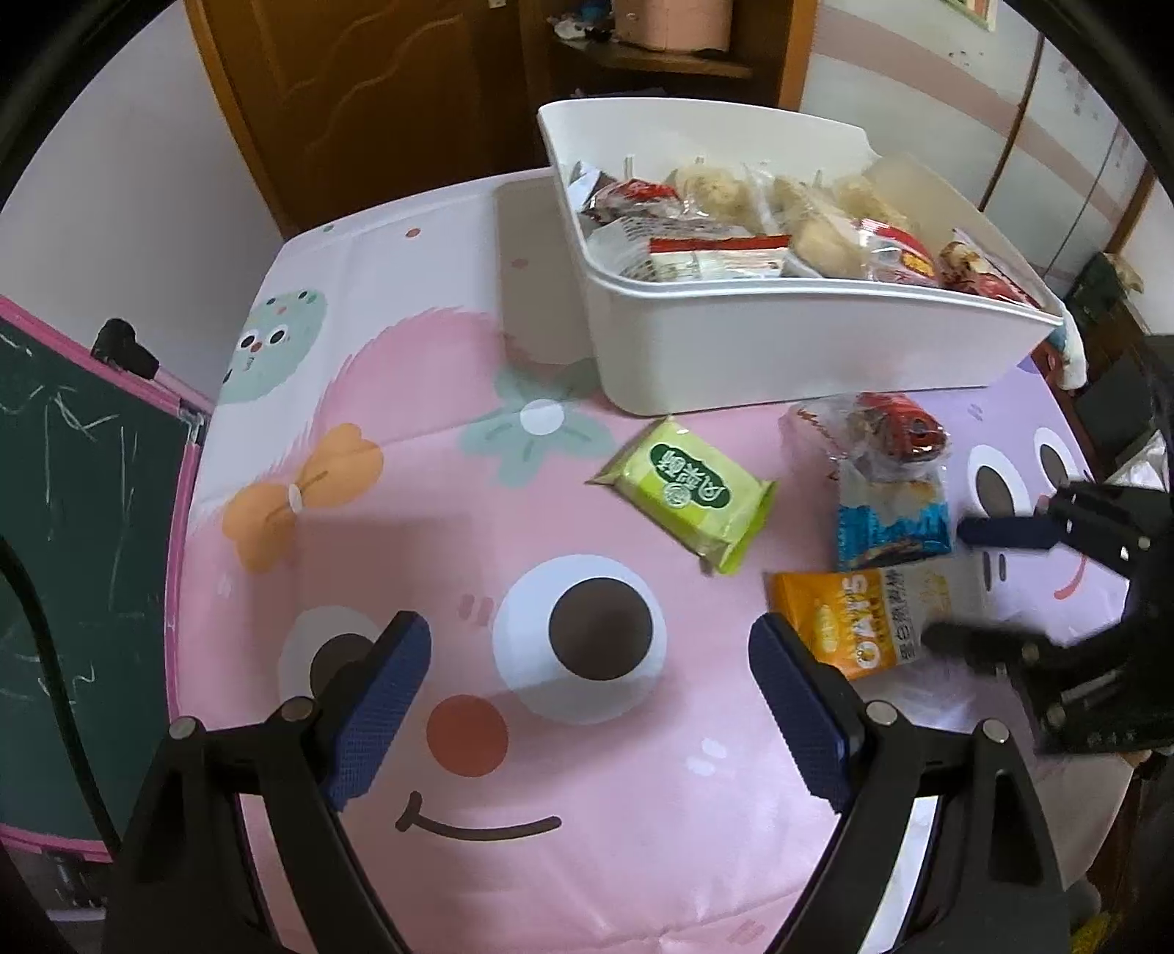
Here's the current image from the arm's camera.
What length does the green packet at [687, 485] have? Tell me briefly. around 6.5 centimetres
I'm wondering whether the green packet at [687, 485] is less wide than 8 centimetres. (Y/N) Y
I need the actual distance from the white bin at [695, 346] to the green packet at [687, 485], not the on-screen one. Tell me briefly. About 5.6 centimetres.
